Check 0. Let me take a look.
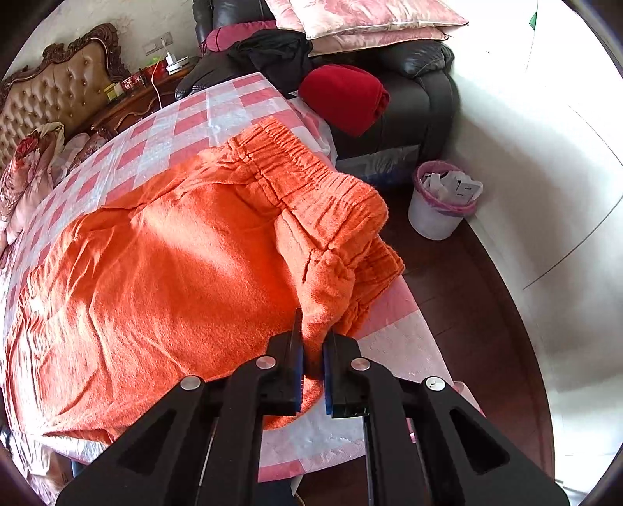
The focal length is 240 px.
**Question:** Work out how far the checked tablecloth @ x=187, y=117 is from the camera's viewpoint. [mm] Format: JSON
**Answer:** {"value_mm": 303}

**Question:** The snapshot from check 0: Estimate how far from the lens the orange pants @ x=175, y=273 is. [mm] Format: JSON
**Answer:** {"value_mm": 144}

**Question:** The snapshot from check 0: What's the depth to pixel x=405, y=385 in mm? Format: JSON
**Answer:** {"value_mm": 69}

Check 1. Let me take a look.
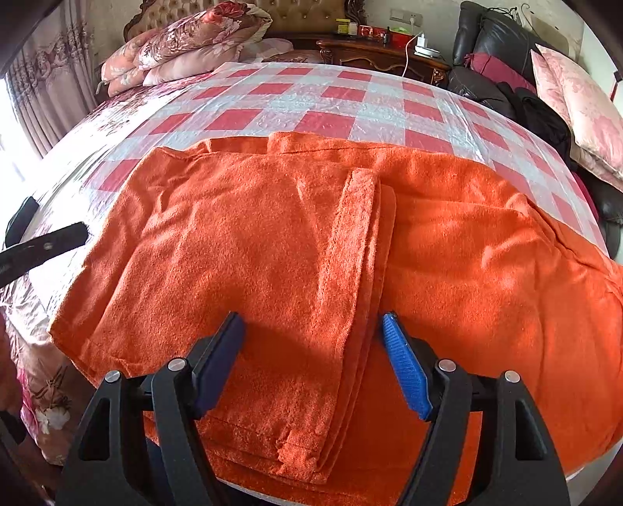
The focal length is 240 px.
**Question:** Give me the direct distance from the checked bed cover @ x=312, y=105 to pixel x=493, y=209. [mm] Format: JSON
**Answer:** {"value_mm": 239}

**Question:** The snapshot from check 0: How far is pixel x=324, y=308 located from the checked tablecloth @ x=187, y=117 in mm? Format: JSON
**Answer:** {"value_mm": 389}

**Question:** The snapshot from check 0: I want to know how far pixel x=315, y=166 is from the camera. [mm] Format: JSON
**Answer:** {"value_mm": 149}

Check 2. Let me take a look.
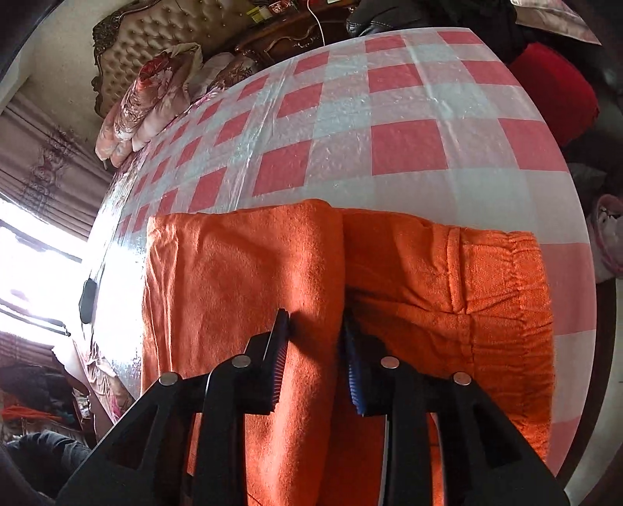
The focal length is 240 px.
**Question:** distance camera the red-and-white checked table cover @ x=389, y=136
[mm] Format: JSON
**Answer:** {"value_mm": 167}

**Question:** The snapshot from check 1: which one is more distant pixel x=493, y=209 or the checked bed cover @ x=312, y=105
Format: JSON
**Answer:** {"value": "checked bed cover @ x=312, y=105"}

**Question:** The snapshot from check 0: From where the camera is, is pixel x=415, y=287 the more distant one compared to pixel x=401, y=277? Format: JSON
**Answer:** {"value": true}

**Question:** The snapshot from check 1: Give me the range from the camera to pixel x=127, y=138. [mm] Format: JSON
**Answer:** {"value_mm": 261}

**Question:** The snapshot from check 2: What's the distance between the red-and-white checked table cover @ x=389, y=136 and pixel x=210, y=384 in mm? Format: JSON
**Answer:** {"value_mm": 196}

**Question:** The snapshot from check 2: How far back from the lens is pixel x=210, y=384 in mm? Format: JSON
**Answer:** {"value_mm": 64}

